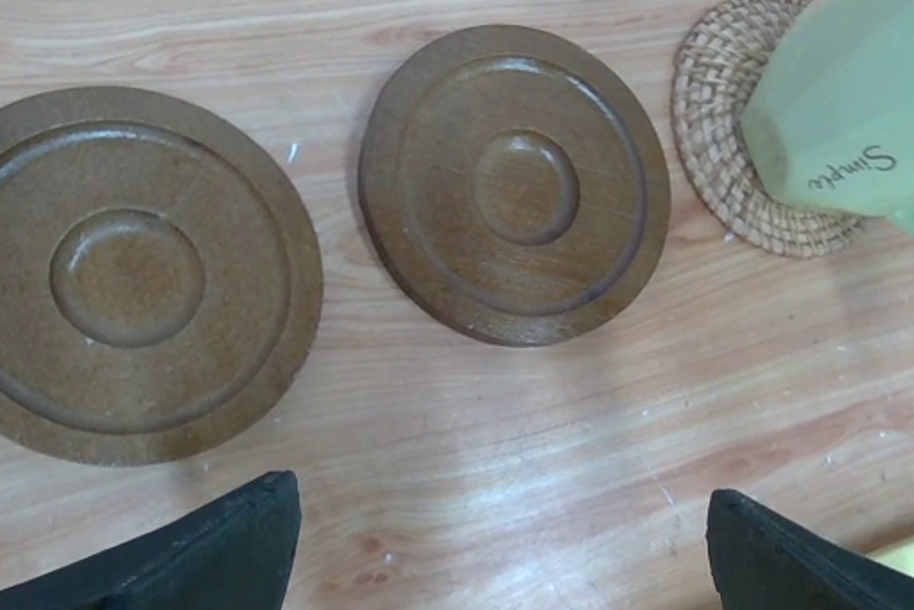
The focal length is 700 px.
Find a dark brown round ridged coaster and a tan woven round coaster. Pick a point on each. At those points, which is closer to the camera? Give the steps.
Dark brown round ridged coaster: at (120, 264), depth ~ 20.3 cm
Tan woven round coaster: at (726, 52), depth ~ 26.9 cm
Depths: 20.3 < 26.9
Closer: dark brown round ridged coaster
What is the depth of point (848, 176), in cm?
22.3
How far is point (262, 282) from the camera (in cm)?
21.2
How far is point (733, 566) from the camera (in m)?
0.13
